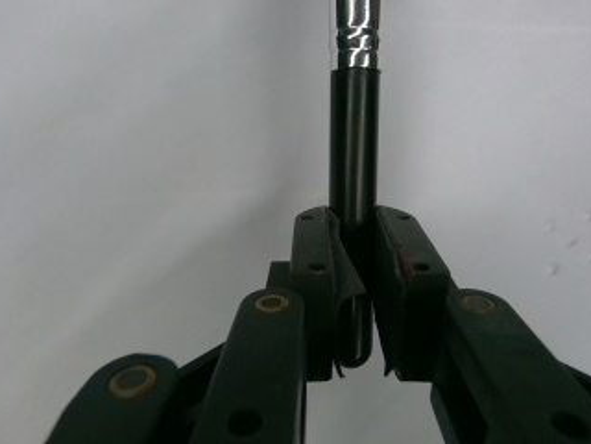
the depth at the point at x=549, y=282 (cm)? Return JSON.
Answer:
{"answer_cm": 13.6}
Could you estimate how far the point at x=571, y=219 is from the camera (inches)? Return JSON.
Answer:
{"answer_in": 5.3}
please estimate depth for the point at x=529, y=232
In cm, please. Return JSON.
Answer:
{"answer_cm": 13.4}
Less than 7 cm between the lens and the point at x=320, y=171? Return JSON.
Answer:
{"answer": false}
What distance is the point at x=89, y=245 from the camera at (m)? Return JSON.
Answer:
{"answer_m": 0.131}
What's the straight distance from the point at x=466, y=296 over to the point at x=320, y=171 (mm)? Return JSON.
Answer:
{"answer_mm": 72}
